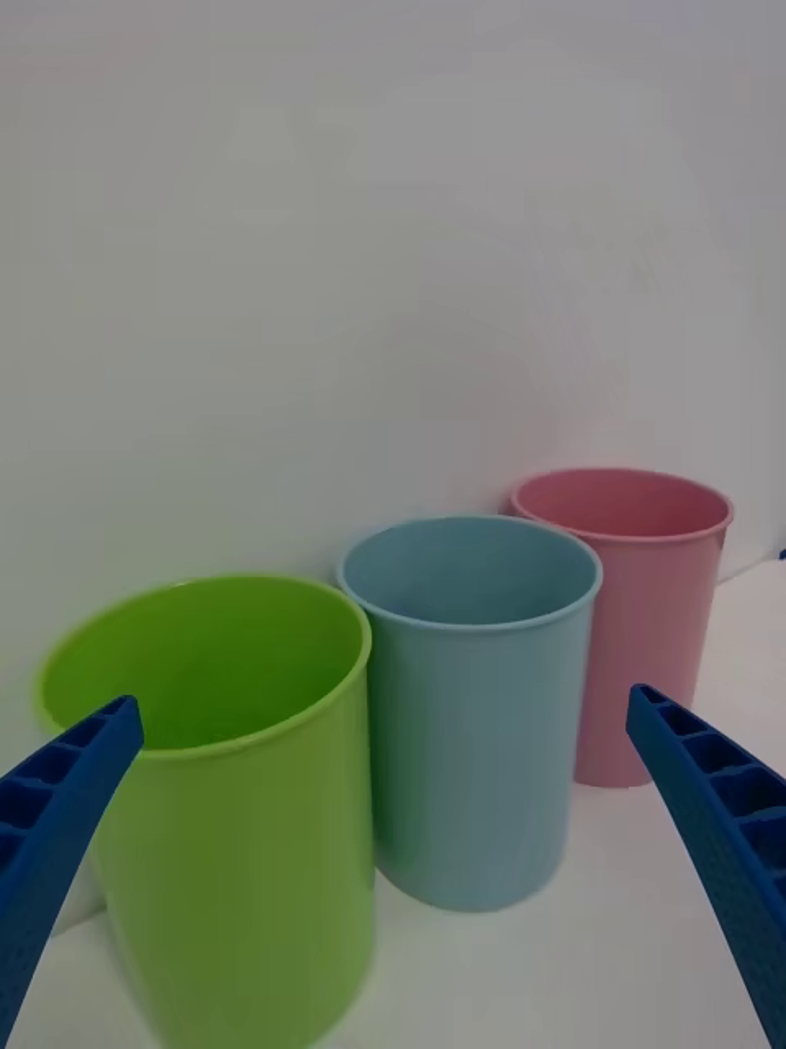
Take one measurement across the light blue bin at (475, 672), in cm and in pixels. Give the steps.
Physical span: about 26.8 cm
Opposite edges: (425, 900), (477, 517)
Span in pixels = sqrt((477 - 425)^2 + (900 - 517)^2) = 387 px
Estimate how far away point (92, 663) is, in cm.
35.4
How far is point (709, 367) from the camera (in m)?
0.664
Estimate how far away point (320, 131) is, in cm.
37.2
